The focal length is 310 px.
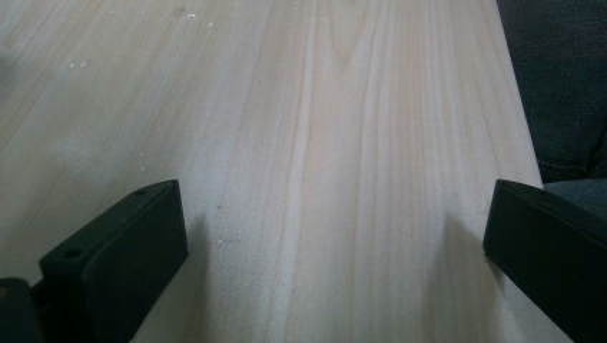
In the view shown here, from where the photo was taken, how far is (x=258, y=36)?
0.468ft

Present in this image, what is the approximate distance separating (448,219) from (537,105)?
0.187 m

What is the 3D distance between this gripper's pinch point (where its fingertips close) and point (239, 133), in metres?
0.041

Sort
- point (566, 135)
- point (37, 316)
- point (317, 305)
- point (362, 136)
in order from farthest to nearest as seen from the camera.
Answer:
point (566, 135)
point (362, 136)
point (317, 305)
point (37, 316)

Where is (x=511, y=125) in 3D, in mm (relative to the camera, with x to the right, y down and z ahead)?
(84, -19, 124)

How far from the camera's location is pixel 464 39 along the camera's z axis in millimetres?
145

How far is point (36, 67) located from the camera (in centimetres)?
13.2

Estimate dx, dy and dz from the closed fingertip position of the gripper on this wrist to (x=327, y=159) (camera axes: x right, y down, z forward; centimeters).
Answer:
(-0.1, -1.2, 0.2)

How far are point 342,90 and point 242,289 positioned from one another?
0.281ft

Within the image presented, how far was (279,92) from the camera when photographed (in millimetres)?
129

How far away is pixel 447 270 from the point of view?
98mm

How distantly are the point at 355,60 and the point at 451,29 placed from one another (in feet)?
0.172

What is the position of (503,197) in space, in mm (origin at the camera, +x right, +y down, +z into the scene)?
(46, 6, 72)

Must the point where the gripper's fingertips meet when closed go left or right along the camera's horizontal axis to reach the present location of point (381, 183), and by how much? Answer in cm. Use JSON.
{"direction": "right", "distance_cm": 1.8}

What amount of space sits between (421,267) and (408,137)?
49 mm

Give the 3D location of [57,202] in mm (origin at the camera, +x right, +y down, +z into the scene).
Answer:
(-84, 10, 105)

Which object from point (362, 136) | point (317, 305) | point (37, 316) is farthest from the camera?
point (362, 136)

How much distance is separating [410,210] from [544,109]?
197 millimetres

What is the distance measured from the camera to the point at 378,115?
0.409 ft

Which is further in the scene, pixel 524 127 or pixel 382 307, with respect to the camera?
pixel 524 127

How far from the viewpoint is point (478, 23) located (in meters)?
0.150

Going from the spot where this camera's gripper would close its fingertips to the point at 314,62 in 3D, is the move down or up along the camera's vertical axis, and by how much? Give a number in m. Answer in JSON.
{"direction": "up", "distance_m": 0.056}

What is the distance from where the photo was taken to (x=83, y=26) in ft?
0.471

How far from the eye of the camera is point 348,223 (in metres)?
0.105

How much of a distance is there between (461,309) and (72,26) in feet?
0.646

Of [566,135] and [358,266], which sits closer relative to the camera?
[358,266]

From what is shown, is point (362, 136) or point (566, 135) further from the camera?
point (566, 135)
